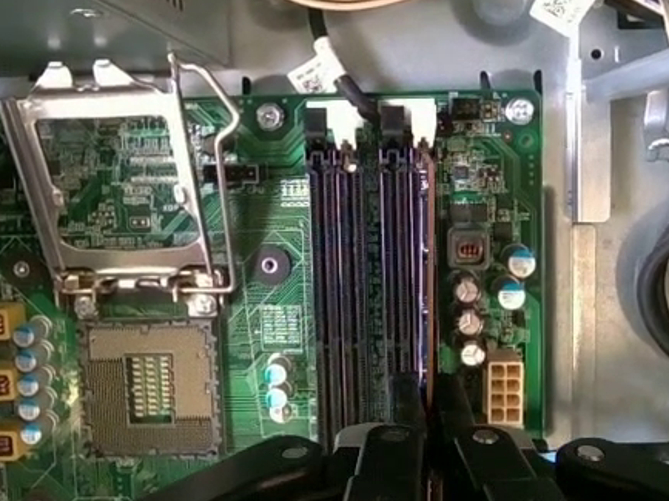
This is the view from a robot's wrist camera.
Q: Would turning the camera left swing it away from or toward the open CPU socket near (x=150, y=387)?
A: Toward
Q: To push the open CPU socket near (x=150, y=387) off the nearer of the photo's left and right edges, which side of it do I poke, right or left?
A: Right
